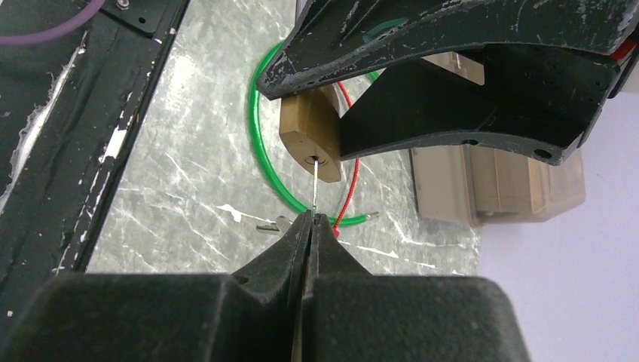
[request] Is the surface at column 591, row 18 more distant from the camera than 1.7 inches?
[reply] yes
[request] In this picture, how far from the camera is the surface at column 50, row 242?
[reply] 11.3 inches
[request] Please identify which of the surface at column 93, row 67 and the surface at column 576, row 188 is nearest the camera.
[reply] the surface at column 93, row 67
[request] Give me the depth of the surface at column 47, row 127.
[reply] 11.4 inches
[request] Which one's nearer, the surface at column 86, row 69 or the surface at column 317, row 113?
[reply] the surface at column 317, row 113
[request] In three-dimensional space, how far apart are the surface at column 93, row 67 and the surface at column 50, row 242?
[reply] 6.6 inches
